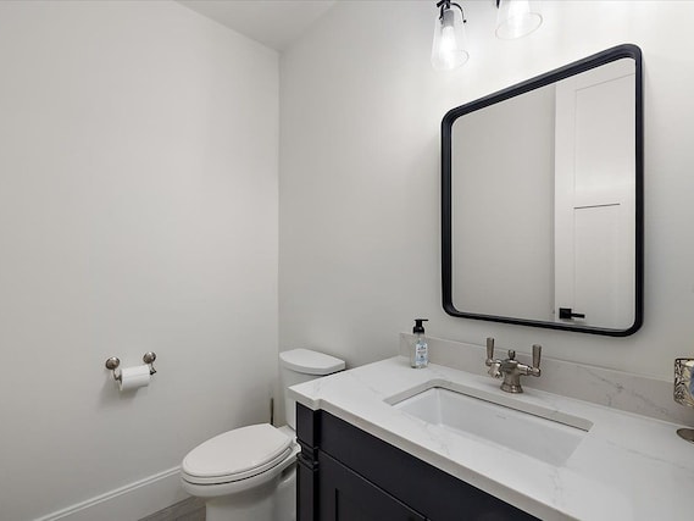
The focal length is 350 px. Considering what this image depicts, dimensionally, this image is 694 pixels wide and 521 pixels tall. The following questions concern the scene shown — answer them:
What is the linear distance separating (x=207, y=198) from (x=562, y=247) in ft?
5.57

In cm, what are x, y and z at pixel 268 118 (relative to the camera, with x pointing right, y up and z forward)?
(-50, 90, 220)

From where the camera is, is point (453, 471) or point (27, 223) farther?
point (27, 223)

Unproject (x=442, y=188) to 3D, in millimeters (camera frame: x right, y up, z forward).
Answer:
(355, 271, 1332)

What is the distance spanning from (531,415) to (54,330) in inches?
72.2

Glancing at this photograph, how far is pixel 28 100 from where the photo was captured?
4.60 ft

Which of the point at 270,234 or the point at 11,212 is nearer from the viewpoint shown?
the point at 11,212

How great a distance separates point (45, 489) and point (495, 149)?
2.26m

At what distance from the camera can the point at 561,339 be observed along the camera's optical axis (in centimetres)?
107

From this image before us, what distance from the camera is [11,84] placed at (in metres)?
1.37

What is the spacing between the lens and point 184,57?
1.84 m

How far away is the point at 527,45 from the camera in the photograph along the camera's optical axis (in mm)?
1129

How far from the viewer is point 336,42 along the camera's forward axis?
182cm

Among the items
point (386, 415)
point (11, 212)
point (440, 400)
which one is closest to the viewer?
point (386, 415)

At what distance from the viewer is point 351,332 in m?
1.71

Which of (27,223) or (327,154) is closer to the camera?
(27,223)

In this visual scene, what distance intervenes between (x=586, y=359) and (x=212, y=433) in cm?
185

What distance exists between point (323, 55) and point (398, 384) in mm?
1726

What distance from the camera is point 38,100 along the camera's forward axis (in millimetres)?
1421

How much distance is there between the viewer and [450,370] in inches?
49.9

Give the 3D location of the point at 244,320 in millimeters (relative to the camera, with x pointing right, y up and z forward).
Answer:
(-624, -362, 2087)

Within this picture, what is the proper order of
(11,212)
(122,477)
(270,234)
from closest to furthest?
1. (11,212)
2. (122,477)
3. (270,234)

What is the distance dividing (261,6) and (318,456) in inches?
83.0
